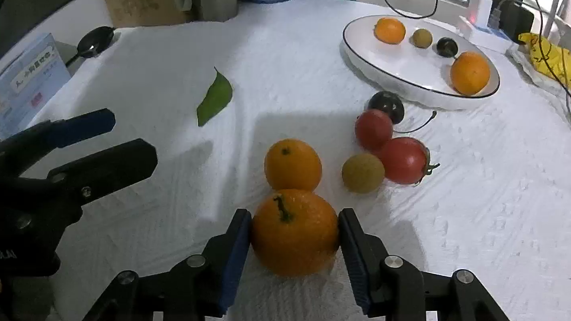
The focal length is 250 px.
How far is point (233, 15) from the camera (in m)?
0.345
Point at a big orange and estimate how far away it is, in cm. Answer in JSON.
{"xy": [295, 233], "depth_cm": 9.8}
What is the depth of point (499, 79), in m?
0.176
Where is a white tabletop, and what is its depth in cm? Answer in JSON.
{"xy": [479, 249], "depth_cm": 11.2}
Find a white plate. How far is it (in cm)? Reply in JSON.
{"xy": [399, 81], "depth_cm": 17.4}
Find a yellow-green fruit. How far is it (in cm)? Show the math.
Location: (363, 173)
Edge pixels: (342, 180), (383, 166)
Size in pixels = √((383 - 342)² + (180 - 166)²) = 43 px
Actual size ≈ 2.5 cm
Depth = focal length × actual size / size in pixels = 250 × 2.5 / 43 = 14.5 cm
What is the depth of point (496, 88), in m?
0.167
